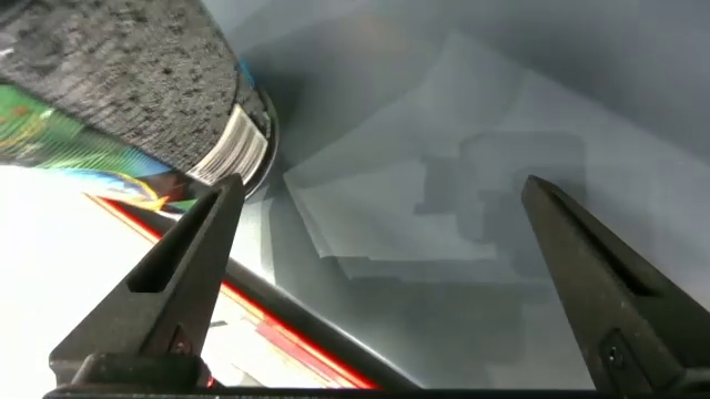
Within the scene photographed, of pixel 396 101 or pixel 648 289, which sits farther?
pixel 396 101

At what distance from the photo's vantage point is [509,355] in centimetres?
12.9

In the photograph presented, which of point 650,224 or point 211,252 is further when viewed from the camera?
point 650,224

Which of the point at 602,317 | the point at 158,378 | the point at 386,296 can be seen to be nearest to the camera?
the point at 158,378

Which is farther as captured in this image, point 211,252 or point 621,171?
point 621,171

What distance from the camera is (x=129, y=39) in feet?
0.26

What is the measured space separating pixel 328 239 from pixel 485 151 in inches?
2.87

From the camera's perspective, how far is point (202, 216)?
0.10m

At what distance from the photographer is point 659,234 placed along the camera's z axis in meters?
0.14

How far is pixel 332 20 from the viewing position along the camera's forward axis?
0.16 metres

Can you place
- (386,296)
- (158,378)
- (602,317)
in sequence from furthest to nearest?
(386,296) > (602,317) > (158,378)

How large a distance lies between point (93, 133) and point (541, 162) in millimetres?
151

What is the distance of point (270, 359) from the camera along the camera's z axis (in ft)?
0.47

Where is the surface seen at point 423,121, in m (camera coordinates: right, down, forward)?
(0.029, -0.033, 0.151)

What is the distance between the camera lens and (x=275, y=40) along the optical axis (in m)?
0.16

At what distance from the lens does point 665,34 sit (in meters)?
0.16

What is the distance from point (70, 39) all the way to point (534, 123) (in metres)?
0.15

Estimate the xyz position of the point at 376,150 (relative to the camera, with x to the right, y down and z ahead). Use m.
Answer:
(0.009, -0.020, 0.148)

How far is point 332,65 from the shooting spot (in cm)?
15.6

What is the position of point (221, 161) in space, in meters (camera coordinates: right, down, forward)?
(-0.046, -0.014, 0.127)

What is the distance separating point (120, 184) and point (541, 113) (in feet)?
0.52

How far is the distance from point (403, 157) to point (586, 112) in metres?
0.08

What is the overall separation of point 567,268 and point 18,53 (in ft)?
0.43
